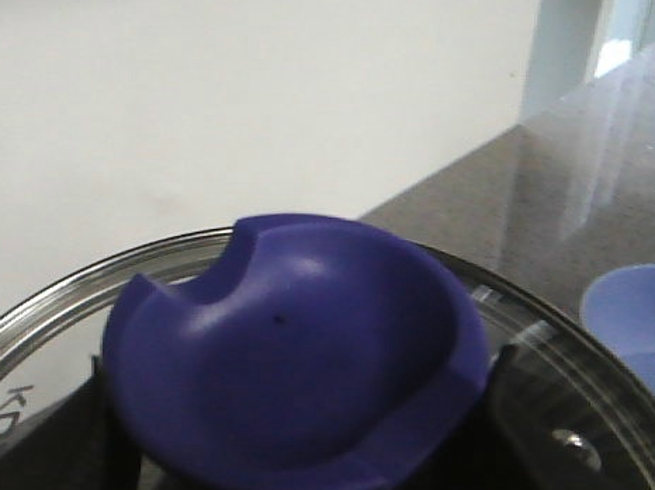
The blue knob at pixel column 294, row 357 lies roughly 10 millimetres from the fingertips.
